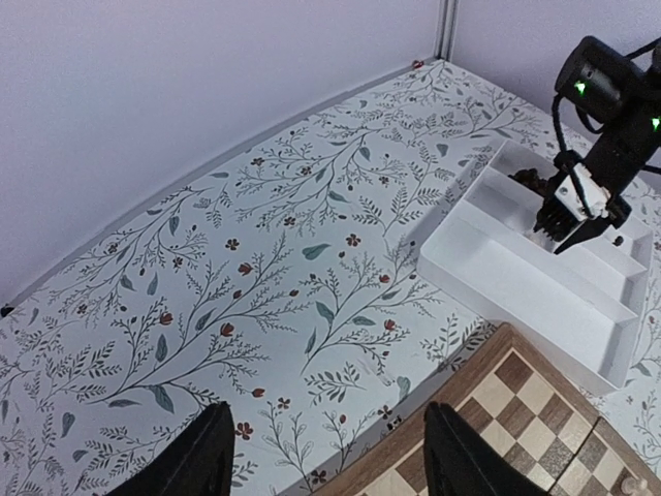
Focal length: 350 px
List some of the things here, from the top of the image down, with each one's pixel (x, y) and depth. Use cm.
1. white divided tray: [581, 307]; 33.2 cm
2. wooden chessboard: [517, 402]; 26.1 cm

